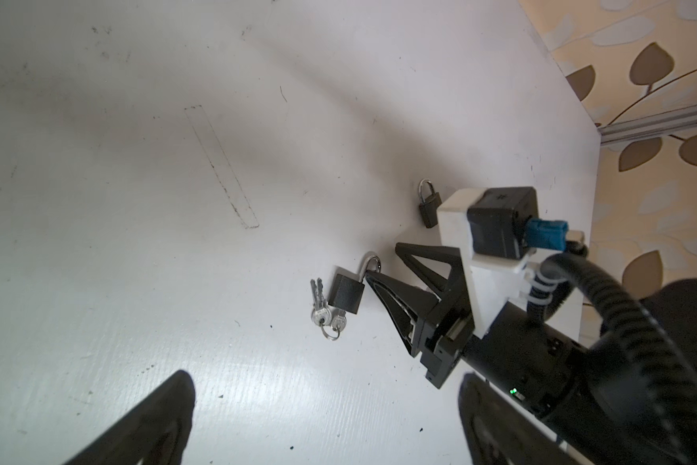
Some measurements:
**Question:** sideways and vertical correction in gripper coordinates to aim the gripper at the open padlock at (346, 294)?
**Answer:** The gripper should go 21 millimetres right and 70 millimetres down.

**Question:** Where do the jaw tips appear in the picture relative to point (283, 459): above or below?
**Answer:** In the picture, the jaw tips are above point (283, 459).

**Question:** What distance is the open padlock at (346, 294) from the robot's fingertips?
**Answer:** It measures 157 millimetres.

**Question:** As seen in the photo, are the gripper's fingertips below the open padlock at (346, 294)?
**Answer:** Yes.

